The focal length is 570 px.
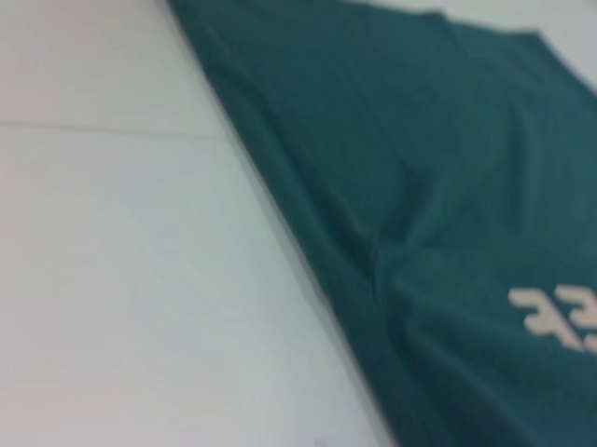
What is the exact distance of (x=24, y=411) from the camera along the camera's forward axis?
0.232 meters

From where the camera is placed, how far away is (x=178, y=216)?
13.19 inches

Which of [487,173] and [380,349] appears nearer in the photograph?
[380,349]

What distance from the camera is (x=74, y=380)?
24.6cm

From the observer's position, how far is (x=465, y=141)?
492 millimetres

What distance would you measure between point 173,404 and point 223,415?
2.2cm

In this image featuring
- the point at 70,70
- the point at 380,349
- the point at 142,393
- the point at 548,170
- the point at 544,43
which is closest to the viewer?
the point at 142,393

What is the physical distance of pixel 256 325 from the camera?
0.291 m

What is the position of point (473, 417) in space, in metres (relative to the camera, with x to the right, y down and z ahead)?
(0.087, 0.092, 0.277)

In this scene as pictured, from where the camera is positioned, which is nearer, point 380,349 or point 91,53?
point 380,349

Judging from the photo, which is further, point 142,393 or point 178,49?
point 178,49

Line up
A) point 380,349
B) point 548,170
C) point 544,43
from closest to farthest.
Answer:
point 380,349
point 548,170
point 544,43

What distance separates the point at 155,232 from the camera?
1.052 feet

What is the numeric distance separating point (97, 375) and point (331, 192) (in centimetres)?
19.8

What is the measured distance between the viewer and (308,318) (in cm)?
30.4

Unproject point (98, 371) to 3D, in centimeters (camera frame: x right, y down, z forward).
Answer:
(-8.6, 6.3, 25.2)

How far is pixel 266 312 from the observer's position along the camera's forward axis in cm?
29.9

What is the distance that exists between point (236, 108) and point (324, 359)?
223mm

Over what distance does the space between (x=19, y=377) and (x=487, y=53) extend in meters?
0.594

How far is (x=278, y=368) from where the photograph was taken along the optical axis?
276mm

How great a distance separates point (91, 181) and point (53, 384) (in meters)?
0.134

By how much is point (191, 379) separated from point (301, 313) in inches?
2.83

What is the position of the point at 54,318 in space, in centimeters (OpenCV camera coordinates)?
(-11.0, 4.2, 26.5)
